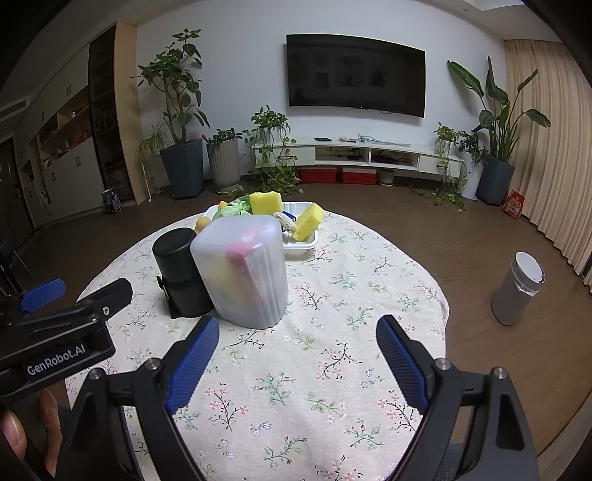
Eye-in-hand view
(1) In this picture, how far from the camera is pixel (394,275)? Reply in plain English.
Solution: Along the camera's viewing axis, pixel (394,275) is 0.368 m out.
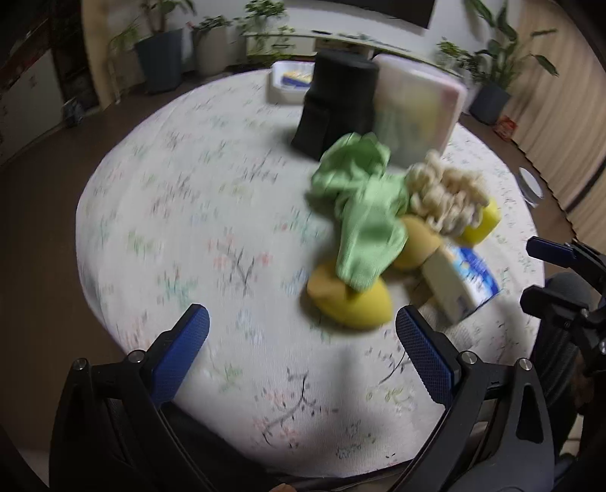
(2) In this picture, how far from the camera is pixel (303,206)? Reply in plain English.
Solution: Along the camera's viewing axis, pixel (303,206) is 0.210 m out.
